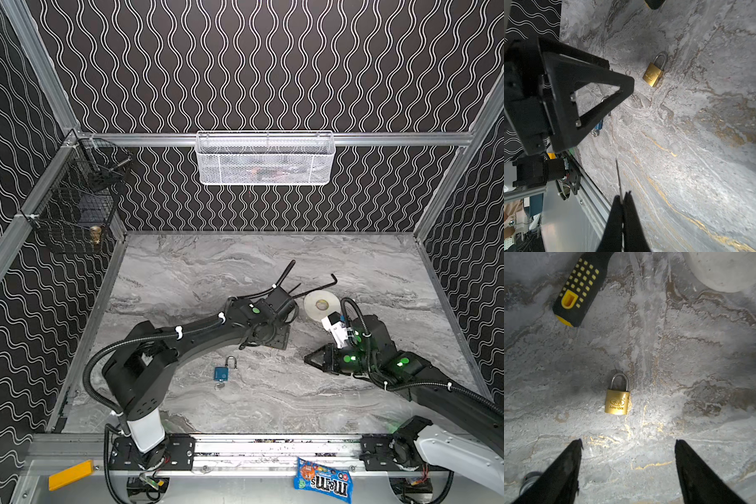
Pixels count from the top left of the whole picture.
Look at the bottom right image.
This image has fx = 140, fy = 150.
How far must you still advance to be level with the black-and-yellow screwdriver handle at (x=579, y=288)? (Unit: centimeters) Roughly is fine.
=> Close to 8 cm.
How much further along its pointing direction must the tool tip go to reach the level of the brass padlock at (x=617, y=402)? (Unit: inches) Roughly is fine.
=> I'd say 2 in.
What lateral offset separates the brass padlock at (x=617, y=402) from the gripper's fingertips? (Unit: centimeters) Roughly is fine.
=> Around 1 cm to the left.
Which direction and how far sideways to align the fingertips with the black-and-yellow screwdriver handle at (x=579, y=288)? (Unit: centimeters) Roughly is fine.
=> Around 4 cm to the left.
